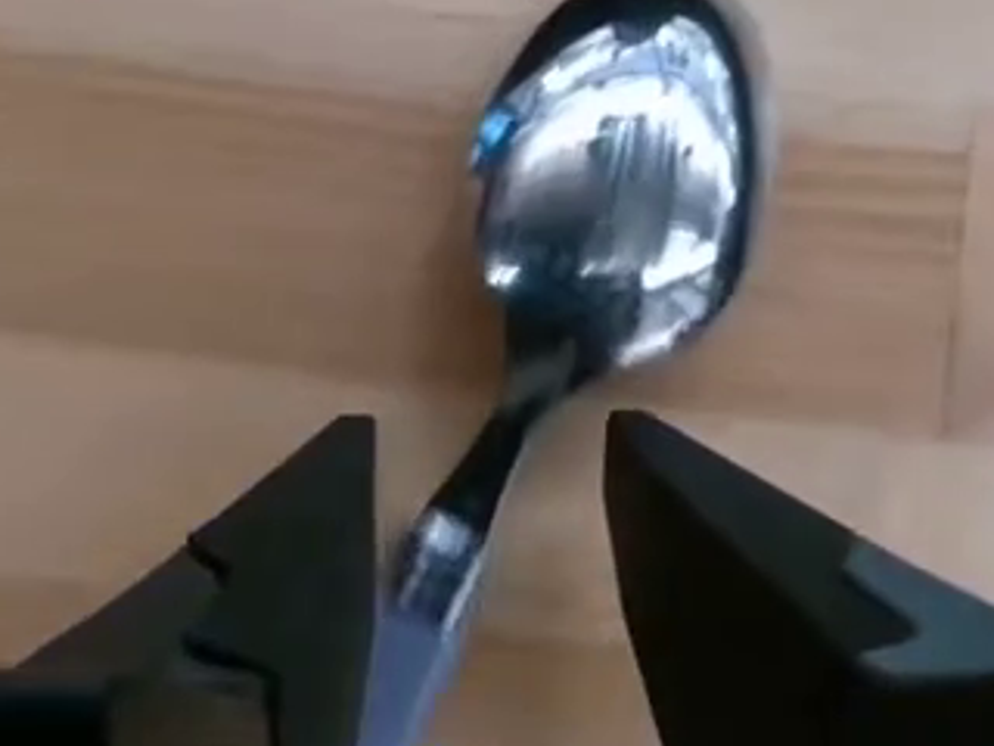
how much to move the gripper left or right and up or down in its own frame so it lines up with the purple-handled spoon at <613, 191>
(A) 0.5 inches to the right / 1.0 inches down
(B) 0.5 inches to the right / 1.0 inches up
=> (B)
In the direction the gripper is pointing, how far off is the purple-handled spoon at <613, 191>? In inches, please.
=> 0.7 inches
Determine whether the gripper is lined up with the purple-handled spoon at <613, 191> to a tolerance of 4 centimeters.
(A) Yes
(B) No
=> (A)
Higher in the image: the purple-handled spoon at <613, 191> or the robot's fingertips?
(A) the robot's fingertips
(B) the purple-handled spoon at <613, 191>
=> (B)
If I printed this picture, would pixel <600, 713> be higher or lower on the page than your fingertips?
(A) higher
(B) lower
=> (B)
